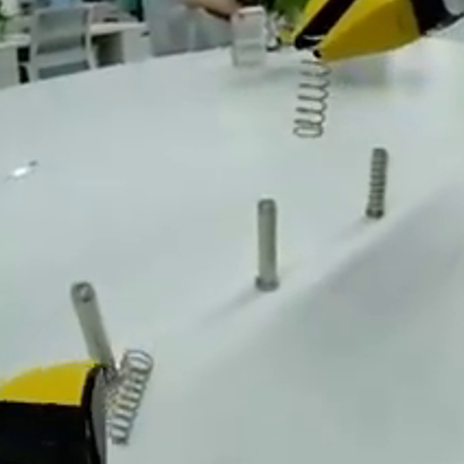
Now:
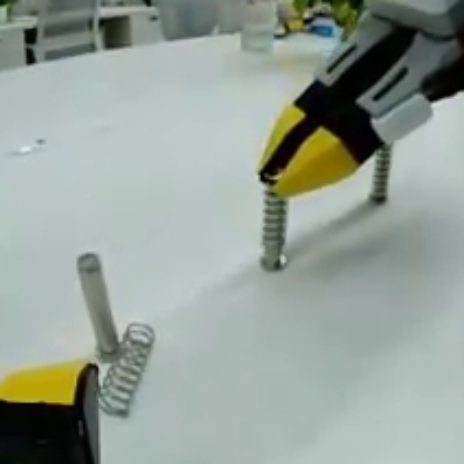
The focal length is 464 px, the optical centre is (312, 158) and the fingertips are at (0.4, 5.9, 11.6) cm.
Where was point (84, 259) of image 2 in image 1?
[78, 288]
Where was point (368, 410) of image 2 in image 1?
[368, 427]
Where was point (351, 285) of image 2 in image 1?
[348, 300]
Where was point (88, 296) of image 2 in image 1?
[84, 324]
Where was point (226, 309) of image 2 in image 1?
[223, 331]
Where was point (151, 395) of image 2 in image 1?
[150, 420]
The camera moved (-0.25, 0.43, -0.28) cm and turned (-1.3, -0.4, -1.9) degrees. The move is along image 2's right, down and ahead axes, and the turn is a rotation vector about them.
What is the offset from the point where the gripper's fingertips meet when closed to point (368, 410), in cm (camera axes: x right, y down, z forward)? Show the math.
In image 1: (368, 427)
Lens distortion: too large to triangulate
Depth ≈ 18.8 cm
Right of the camera ≈ 2.6 cm
Down from the camera ≈ 11.4 cm
Offset = (right, down, depth) - fingertips = (2.6, 11.4, 18.8) - (0.4, 5.9, 11.6) = (2.2, 5.5, 7.2) cm
If I closed now, would that point be between the fingertips? no
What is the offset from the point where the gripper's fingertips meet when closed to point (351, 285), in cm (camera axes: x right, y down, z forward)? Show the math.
In image 1: (348, 300)
Lens distortion: small
With the camera's turn undone = (348, 300) rotated by (1.3, 0.4, 1.9) degrees = (346, 290)
Shift in x = 346 - 351 = -5 px, too small to triangulate
Depth ≈ 27.9 cm
Right of the camera ≈ 2.4 cm
Down from the camera ≈ 7.8 cm
Offset = (right, down, depth) - fingertips = (2.4, 7.8, 27.9) - (0.4, 5.9, 11.6) = (2.0, 1.9, 16.3) cm
If I closed now, would that point be between the fingertips? no
